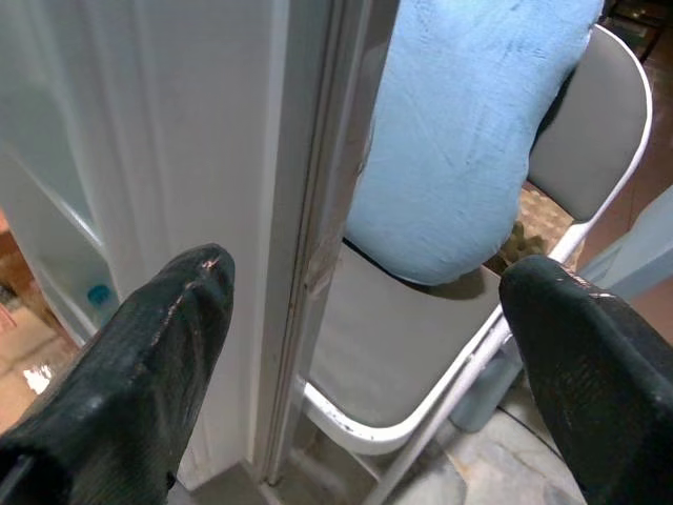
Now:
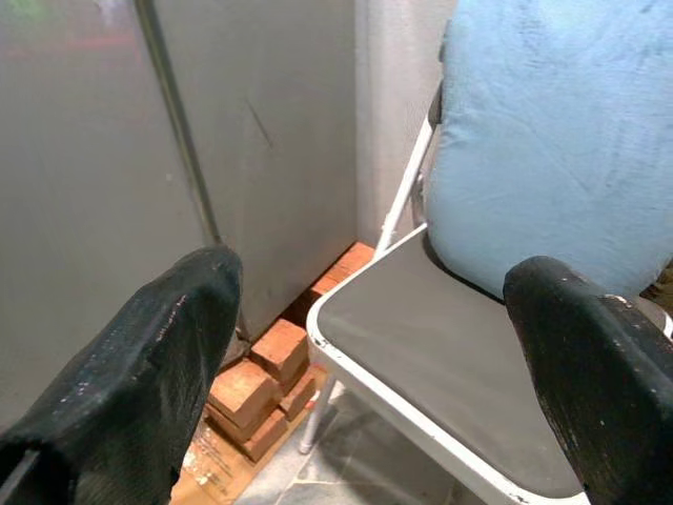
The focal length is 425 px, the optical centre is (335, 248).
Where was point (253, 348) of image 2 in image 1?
hidden
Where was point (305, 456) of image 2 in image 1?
hidden
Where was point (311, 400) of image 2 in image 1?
hidden
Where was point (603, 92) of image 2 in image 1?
[474, 77]
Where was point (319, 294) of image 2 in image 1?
hidden
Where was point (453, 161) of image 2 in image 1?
hidden
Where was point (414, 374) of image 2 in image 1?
hidden
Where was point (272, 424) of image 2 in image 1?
hidden
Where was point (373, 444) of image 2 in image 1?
hidden
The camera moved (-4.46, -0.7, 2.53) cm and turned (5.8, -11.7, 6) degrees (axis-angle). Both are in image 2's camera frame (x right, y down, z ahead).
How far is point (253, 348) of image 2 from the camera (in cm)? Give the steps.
Same point in image 1: hidden, so can't triangulate
Depth by eye ≈ 81.9 cm
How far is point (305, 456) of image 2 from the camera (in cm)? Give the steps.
Same point in image 1: hidden, so can't triangulate
Depth by eye ≈ 85.9 cm
